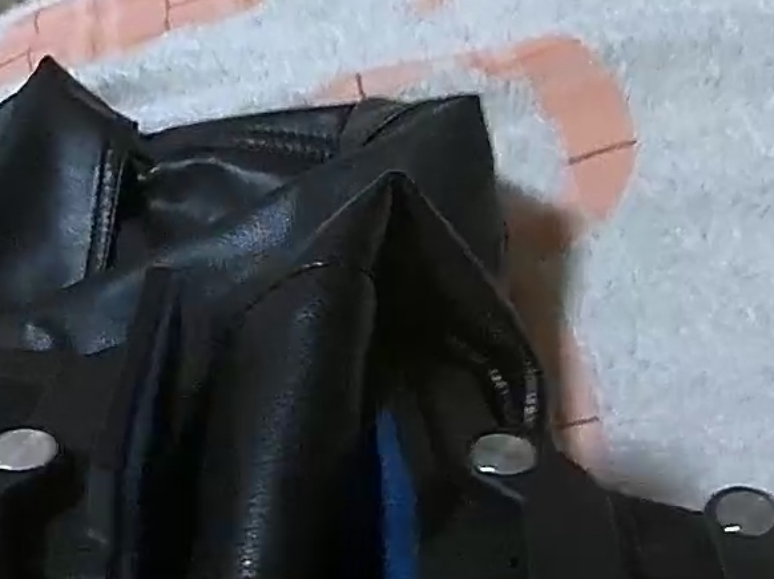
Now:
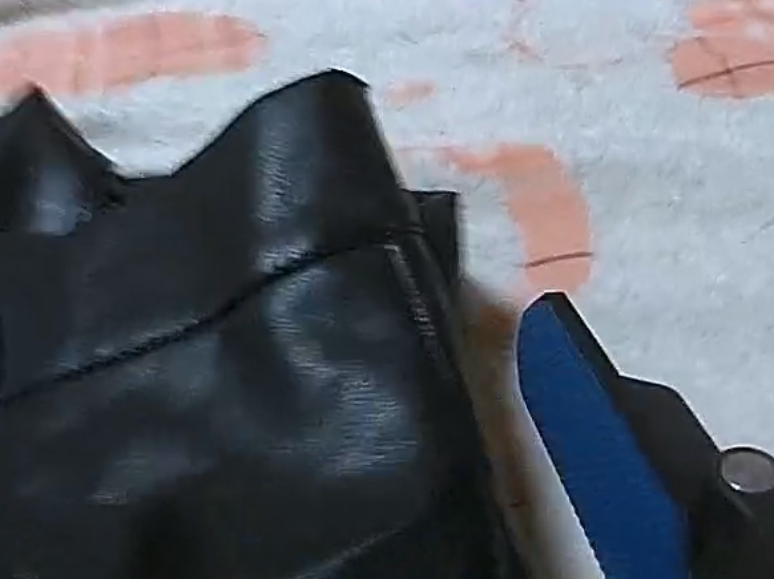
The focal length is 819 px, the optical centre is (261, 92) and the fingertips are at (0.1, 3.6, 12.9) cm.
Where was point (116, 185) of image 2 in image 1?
[139, 142]
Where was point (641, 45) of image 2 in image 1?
out of view
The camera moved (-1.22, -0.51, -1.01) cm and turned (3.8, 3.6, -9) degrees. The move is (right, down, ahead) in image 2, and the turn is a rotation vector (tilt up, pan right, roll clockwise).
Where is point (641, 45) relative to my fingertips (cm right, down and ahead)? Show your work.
Same point in image 1: out of view, so can't triangulate
Estimated depth: about 29.9 cm
Right of the camera: about 15.0 cm
Down from the camera: about -1.9 cm
Offset = (right, down, depth) - fingertips = (15.0, -1.9, 29.9) - (0.1, 3.6, 12.9) = (14.9, -5.5, 17.0) cm
Would closing now pinch that exact spot? no
